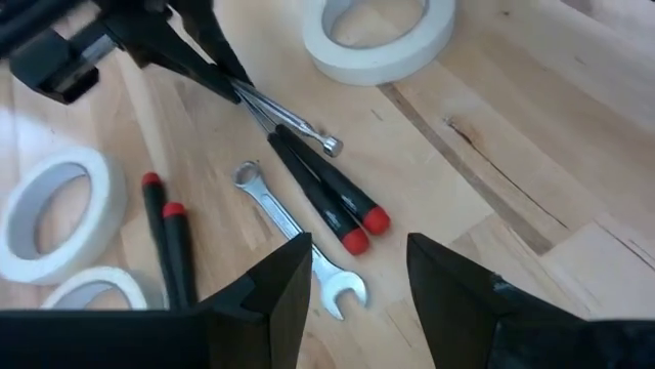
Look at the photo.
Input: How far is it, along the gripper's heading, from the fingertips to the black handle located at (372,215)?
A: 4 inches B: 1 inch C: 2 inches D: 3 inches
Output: D
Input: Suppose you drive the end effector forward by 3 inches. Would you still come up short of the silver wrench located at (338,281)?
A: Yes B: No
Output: B
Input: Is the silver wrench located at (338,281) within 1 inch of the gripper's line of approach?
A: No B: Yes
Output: A
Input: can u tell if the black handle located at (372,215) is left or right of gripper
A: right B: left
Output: A
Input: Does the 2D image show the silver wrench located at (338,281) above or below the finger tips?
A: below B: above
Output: A
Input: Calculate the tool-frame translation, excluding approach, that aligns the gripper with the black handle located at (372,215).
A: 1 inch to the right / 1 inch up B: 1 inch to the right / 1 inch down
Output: B
